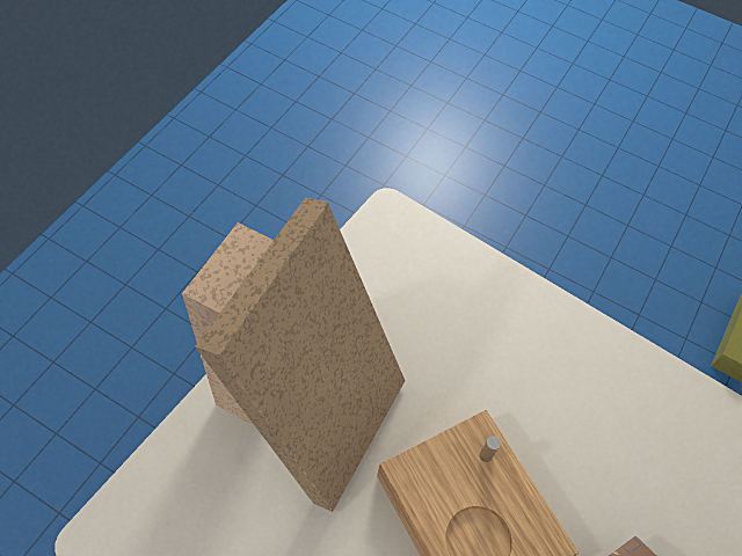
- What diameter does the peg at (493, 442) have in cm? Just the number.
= 0.9
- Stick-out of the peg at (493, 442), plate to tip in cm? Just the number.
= 2.7
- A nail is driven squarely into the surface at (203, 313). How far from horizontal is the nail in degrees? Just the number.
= 0
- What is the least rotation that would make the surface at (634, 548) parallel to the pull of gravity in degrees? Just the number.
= 67
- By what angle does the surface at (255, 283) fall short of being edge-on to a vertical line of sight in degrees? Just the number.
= 68
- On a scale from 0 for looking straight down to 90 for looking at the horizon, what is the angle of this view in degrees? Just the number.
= 32
